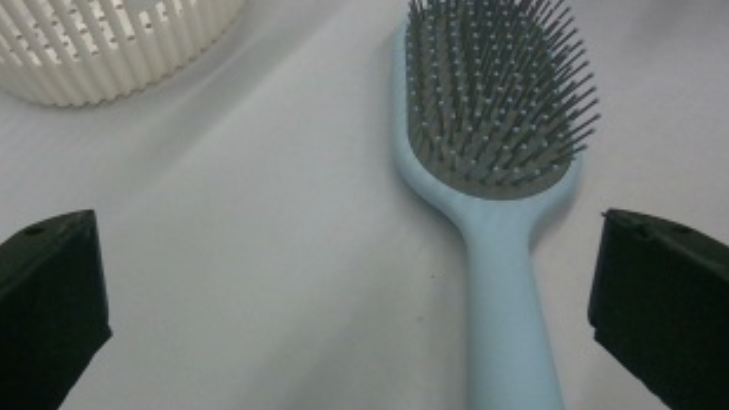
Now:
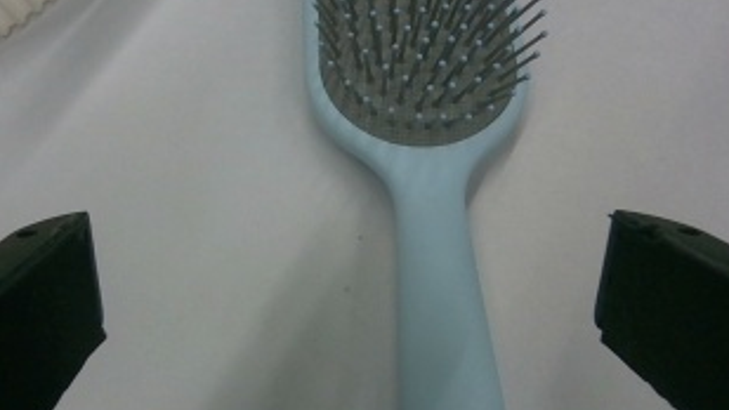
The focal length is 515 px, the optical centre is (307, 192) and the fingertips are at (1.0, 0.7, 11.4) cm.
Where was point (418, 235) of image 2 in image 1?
[489, 271]
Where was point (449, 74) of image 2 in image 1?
[518, 142]
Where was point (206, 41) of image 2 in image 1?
[307, 108]
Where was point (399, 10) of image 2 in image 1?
[480, 88]
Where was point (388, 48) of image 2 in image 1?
[467, 119]
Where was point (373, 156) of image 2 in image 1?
[450, 205]
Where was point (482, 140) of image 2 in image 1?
[544, 198]
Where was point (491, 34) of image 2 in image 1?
[555, 112]
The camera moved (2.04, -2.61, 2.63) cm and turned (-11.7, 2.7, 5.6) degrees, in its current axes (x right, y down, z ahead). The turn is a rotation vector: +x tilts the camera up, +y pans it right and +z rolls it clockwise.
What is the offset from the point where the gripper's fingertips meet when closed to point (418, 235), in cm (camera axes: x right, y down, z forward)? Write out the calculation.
Match in image 1: (489, 271)
Lens distortion: small
Without the rotation = (489, 271) rotated by (11.7, -2.7, -5.6) degrees = (463, 148)
Disparity in y = 148 − 235 = -87 px
Pixels from centre = 148 − 192 = -44 px
Depth = (focal length × move down − pixels from centre × move ahead) ÷ disparity = (515 × (-2.61) − (-44) × 2.63) ÷ (-87) = (-1344.15 − (-115.72)) ÷ (-87) = -1228.43 ÷ (-87) = 14.1 cm
Right of the camera = (x − centre x) × depth ÷ focal length = (418 − 307) × 14.1 ÷ 515 = 3.0 cm
Down from the camera = (y − centre y) × depth ÷ focal length = (235 − 192) × 14.1 ÷ 515 = 1.2 cm
From the fingertips = (right, down, depth) − fingertips = (3.0, 1.2, 14.1) − (1.0, 0.7, 11.4) = (2.0, 0.5, 2.7) cm
Between the fingers? no
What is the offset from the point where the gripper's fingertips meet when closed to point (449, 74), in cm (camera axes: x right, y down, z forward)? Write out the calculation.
Match in image 1: (518, 142)
Lens distortion: small
Without the rotation = (518, 142) rotated by (11.7, -2.7, -5.6) degrees = (488, 14)
Disparity in y = 14 − 74 = -60 px
Pixels from centre = 14 − 192 = -178 px
Depth = (focal length × move down − pixels from centre × move ahead) ÷ disparity = (515 × (-2.61) − (-178) × 2.63) ÷ (-60) = (-1344.15 − (-468.14)) ÷ (-60) = -876.01 ÷ (-60) = 14.6 cm
Right of the camera = (x − centre x) × depth ÷ focal length = (449 − 307) × 14.6 ÷ 515 = 4.0 cm
Down from the camera = (y − centre y) × depth ÷ focal length = (74 − 192) × 14.6 ÷ 515 = -3.3 cm
From the fingertips = (right, down, depth) − fingertips = (4.0, -3.3, 14.6) − (1.0, 0.7, 11.4) = (3.0, -4.0, 3.2) cm
Between the fingers? no
